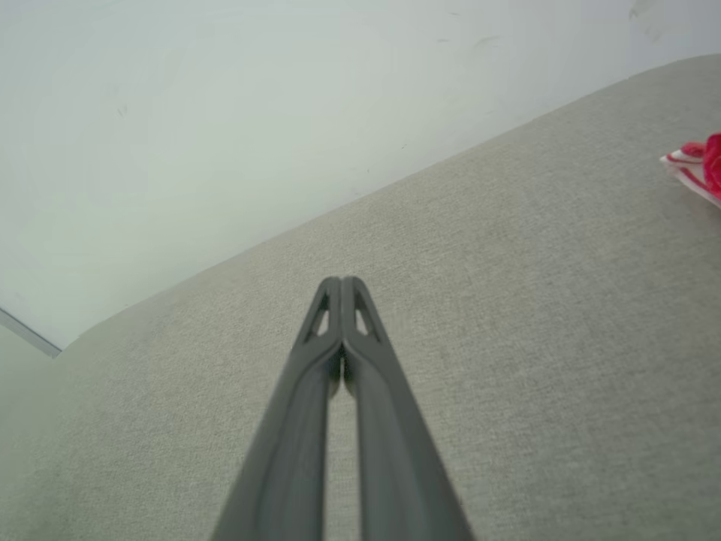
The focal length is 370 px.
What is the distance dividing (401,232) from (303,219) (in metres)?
0.375

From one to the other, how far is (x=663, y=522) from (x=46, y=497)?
0.469 meters

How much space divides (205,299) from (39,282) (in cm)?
69.3

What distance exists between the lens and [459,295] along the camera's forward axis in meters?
0.265

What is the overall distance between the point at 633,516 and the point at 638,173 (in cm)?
23.1

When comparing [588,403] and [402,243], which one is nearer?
[588,403]

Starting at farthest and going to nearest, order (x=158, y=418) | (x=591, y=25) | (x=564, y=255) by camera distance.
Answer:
1. (x=591, y=25)
2. (x=158, y=418)
3. (x=564, y=255)

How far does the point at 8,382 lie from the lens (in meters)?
0.865

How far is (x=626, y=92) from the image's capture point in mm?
372

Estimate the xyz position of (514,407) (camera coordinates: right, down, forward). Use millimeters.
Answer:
(81, 72, 197)

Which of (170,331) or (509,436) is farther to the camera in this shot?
(170,331)

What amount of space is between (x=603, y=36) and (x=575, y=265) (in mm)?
457

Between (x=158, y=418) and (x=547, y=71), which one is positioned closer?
(x=158, y=418)

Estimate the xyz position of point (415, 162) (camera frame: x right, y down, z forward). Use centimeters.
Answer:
(9.3, -18.4, 62.3)

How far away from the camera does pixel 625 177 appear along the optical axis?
0.905 ft

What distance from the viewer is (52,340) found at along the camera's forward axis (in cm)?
97.0

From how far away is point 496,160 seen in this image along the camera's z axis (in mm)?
383

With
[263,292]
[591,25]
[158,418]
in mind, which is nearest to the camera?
[158,418]

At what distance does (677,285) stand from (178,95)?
661 millimetres

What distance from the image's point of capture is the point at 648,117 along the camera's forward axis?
318mm

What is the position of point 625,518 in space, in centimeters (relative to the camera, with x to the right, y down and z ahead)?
(10.9, 10.2, 15.1)

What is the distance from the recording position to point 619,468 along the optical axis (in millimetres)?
162

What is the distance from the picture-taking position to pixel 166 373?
1.220ft
